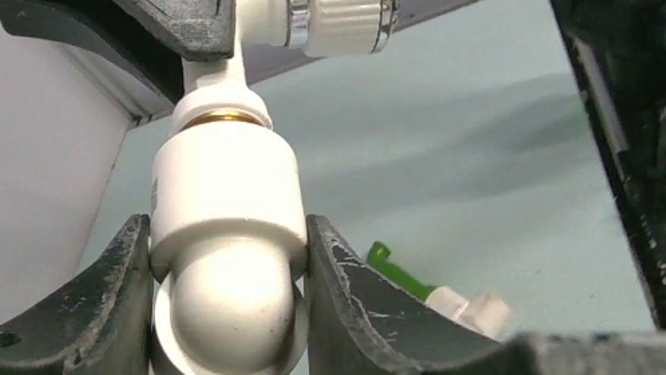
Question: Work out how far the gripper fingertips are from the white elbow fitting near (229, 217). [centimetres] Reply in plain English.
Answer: The white elbow fitting near (229, 217) sits 3.0 cm from the gripper's fingertips.

